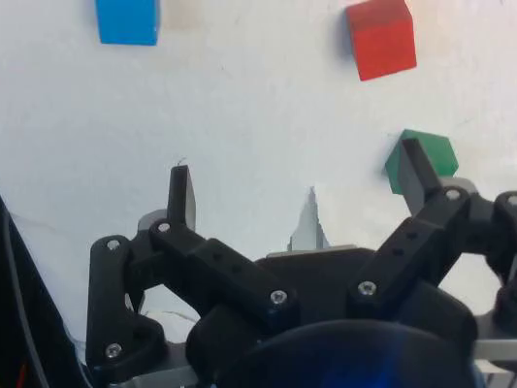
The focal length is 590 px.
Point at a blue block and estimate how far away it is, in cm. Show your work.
Pixel: (127, 21)
Edge pixels: (98, 23), (158, 23)
Apparent span = 158 - 98 = 60 px
Physical span ≈ 5.0 cm
Depth = focal length · physical span / apparent span = 590 · 5.0 / 60 = 49.2 cm
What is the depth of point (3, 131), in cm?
64.5
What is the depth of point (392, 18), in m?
0.49
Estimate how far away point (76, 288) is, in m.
0.84
